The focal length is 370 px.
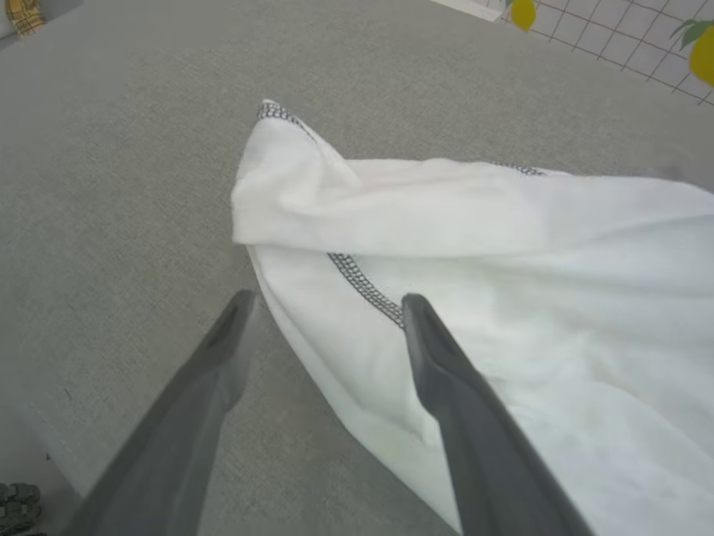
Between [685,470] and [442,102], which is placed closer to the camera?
[685,470]

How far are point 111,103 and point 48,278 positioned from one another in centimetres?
15.7

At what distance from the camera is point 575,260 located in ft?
0.529

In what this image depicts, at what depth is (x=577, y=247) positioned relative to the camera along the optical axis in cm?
16.1

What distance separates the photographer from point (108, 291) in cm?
21.3

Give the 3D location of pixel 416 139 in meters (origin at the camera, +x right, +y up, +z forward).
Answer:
(0.041, 0.089, 0.260)

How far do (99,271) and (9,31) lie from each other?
1349 mm

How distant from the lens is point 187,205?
0.770 ft

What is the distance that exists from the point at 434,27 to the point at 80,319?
0.368 m

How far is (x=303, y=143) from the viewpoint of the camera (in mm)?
160

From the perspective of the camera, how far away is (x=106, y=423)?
0.187 meters

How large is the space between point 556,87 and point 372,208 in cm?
23.9

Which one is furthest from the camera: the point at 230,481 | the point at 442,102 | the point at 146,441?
the point at 442,102

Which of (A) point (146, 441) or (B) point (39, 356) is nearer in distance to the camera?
(A) point (146, 441)

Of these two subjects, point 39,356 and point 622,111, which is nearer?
point 39,356

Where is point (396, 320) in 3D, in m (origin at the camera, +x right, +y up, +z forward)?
(0.016, -0.021, 0.150)

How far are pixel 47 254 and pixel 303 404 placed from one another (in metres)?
0.203

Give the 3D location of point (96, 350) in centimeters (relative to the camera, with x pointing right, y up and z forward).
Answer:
(-15.4, -4.9, 20.1)

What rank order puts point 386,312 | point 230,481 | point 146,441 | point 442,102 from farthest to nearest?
point 442,102 > point 230,481 > point 386,312 > point 146,441

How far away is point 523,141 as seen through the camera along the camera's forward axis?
0.863ft

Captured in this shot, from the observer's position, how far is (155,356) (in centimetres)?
19.7

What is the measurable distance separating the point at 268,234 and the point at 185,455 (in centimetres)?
10.0

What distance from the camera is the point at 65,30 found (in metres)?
0.347
